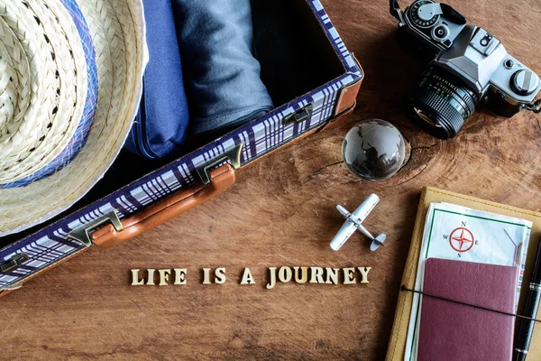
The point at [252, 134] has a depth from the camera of 64.5 centimeters.
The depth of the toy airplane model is 69.2 centimeters.
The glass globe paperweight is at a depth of 67.2 centimeters.
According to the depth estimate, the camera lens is 67.6 centimeters from the camera.
